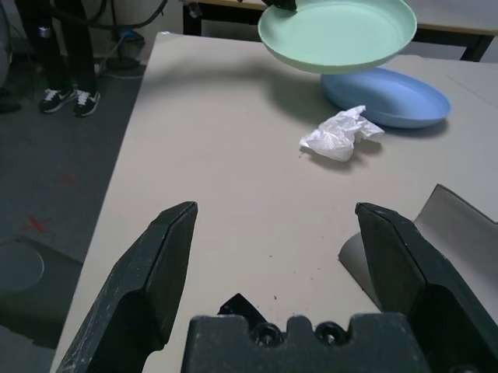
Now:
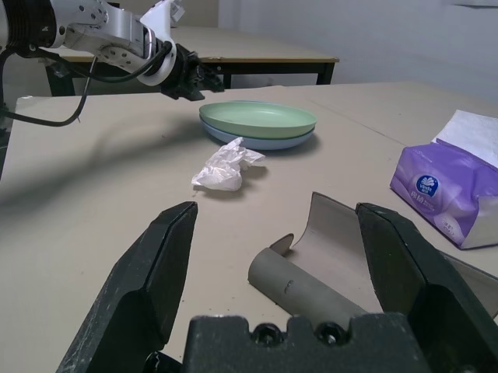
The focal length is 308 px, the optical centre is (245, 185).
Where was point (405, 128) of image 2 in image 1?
out of view
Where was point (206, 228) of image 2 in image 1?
[306, 192]
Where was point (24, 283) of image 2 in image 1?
[140, 198]
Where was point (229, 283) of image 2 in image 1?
[318, 252]
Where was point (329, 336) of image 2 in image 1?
on the gripper
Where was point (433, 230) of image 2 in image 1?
out of view
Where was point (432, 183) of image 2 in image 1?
out of view
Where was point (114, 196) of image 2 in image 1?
[224, 140]
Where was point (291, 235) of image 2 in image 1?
hidden
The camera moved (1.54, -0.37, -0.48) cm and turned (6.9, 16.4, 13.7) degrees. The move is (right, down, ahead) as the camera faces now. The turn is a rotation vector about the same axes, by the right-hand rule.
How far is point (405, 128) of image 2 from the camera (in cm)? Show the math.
In image 1: out of view, so can't triangulate
Depth ≈ 62.1 cm
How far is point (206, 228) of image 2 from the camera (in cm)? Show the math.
In image 1: (306, 192)
Lens distortion: small
Corrected for the turn = (306, 192) rotated by (-6.9, -16.4, -13.7) degrees = (222, 225)
Parallax in x = 222 - 206 = 16 px
Pixels from centre = 222 - 245 = -23 px
Depth = (focal length × move right - pixels from centre × move ahead) / parallax = (308 × 1.54 - (-23) × (-0.48)) / 16 = (474.32 - 11.04) / 16 = 463.28 / 16 = 29.0 cm
